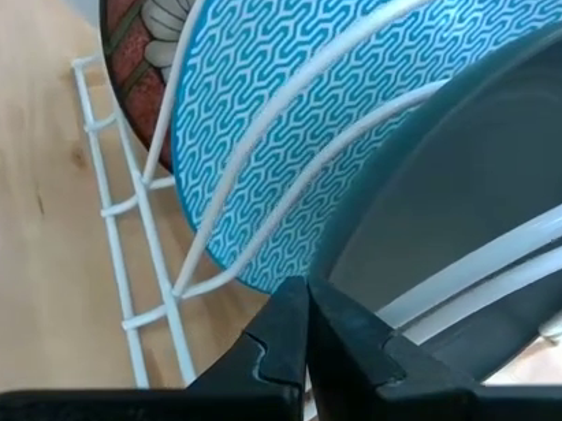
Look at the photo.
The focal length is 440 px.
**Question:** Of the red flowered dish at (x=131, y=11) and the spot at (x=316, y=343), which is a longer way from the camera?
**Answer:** The red flowered dish at (x=131, y=11).

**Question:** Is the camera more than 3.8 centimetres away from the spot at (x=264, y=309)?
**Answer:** Yes.

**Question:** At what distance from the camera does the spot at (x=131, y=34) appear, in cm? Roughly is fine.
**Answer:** About 21 centimetres.

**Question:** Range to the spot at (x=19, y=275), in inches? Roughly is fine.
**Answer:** About 9 inches.

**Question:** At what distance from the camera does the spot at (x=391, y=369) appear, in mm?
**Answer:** About 63 millimetres.

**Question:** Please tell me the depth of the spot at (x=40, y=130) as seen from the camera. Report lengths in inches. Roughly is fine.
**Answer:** About 11 inches.

